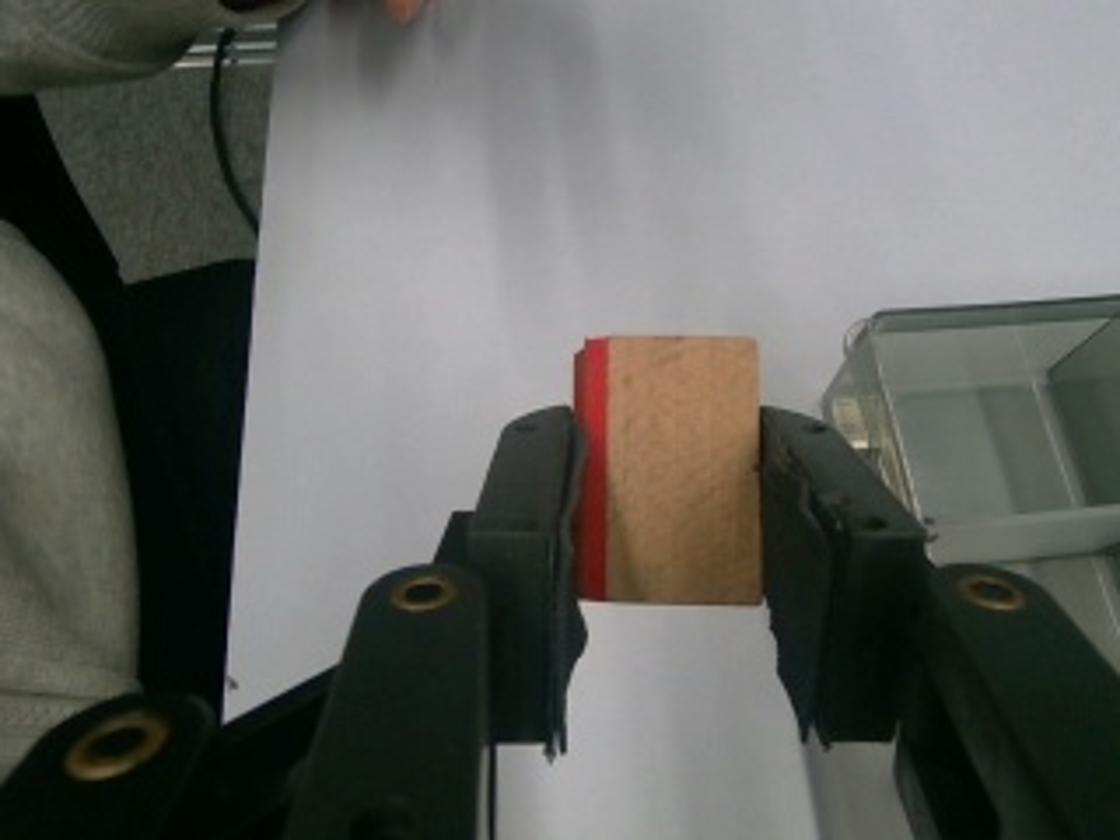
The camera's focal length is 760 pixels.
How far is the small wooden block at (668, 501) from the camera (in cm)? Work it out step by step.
Actual size ≈ 2.9 cm
Endpoints: (666, 336), (670, 599)
Size in pixels = √((670 − 666)² + (599 − 336)²) = 263 px
Depth = focal length × actual size / size in pixels = 760 × 2.9 / 263 = 8.4 cm
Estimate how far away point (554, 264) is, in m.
0.22
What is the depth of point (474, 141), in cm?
23.5
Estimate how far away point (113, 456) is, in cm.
25.4
